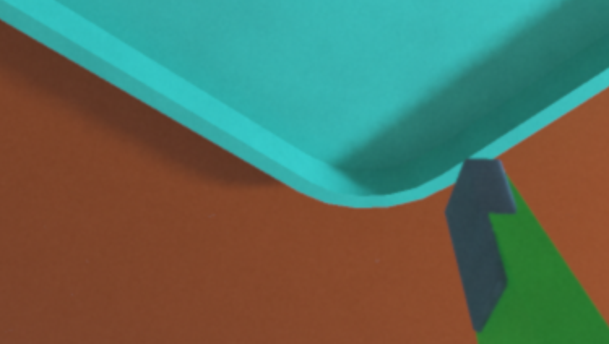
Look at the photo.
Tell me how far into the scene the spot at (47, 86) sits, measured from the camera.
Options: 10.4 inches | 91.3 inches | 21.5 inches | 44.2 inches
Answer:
10.4 inches
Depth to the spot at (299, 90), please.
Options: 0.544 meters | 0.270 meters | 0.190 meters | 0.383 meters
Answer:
0.270 meters
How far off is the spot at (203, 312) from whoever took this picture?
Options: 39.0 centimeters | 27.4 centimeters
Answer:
39.0 centimeters
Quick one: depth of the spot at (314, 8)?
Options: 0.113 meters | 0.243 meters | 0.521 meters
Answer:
0.243 meters
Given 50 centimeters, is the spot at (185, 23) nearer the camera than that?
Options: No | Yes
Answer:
Yes
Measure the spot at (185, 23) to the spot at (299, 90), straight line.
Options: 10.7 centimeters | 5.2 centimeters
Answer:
5.2 centimeters
